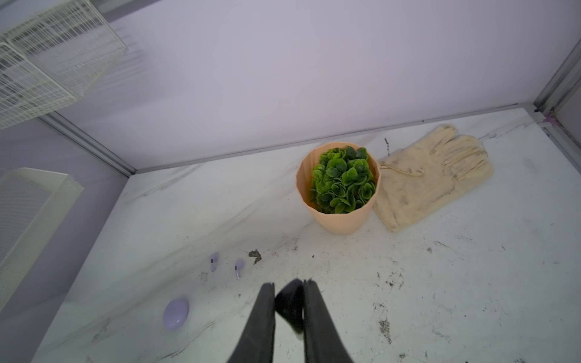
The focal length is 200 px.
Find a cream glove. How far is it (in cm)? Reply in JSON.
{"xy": [440, 167], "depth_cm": 40.6}
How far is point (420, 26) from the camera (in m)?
0.35
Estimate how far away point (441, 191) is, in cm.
38.3
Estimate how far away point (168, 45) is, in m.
0.41
